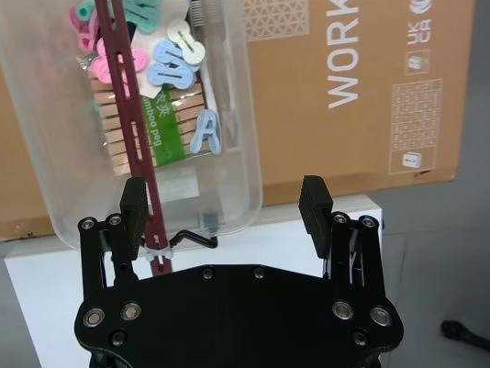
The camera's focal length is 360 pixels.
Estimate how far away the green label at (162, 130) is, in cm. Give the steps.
True size ≈ 8.1 cm
Edge pixels: (154, 98), (171, 162)
Size in the image = √((171 - 154)² + (162 - 98)²) = 66 px
Distance = focal length · true size / size in the image = 360 · 8.1 / 66 = 44.2 cm
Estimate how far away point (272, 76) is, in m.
0.443
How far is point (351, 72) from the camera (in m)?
0.443
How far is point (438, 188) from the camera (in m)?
1.052
